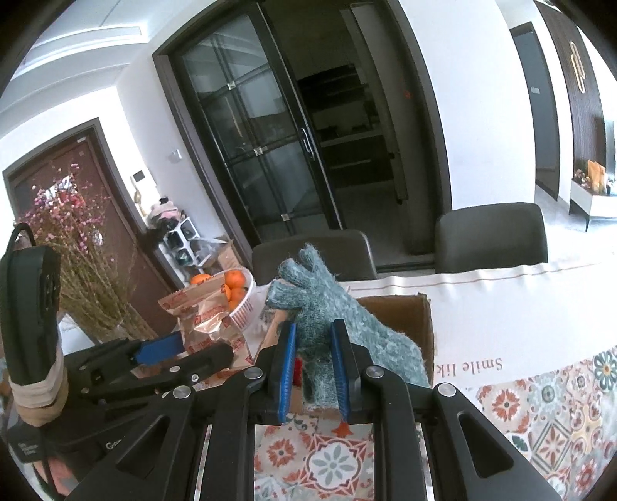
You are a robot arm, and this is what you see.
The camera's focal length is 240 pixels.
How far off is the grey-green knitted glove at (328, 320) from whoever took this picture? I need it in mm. 117 mm
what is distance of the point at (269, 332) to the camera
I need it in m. 0.344 m
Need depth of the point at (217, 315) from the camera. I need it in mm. 155 mm
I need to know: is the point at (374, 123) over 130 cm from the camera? yes
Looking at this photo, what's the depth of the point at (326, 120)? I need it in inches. 112.9 in
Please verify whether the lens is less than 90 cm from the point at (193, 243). no
